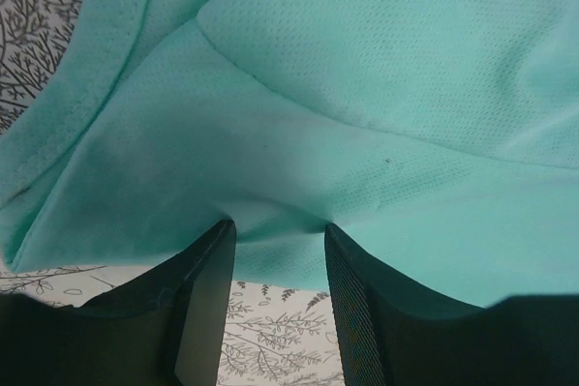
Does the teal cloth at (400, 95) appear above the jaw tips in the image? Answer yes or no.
yes

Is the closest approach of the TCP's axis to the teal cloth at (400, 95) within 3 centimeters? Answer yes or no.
no

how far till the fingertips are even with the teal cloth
1.6 centimeters

